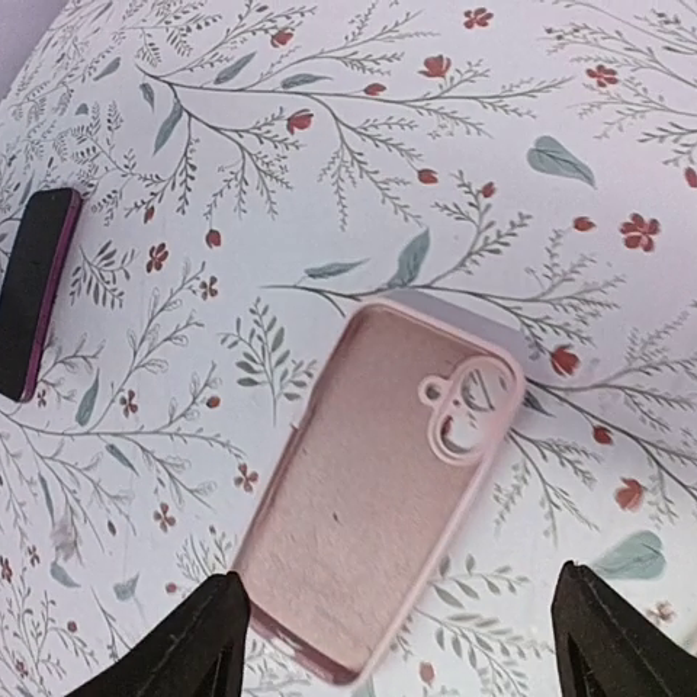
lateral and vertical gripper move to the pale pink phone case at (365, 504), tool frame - left by 1cm, then down by 5cm
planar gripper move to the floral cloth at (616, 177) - right by 9cm, then up by 7cm
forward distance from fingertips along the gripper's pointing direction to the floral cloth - 13cm
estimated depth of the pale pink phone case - 18cm
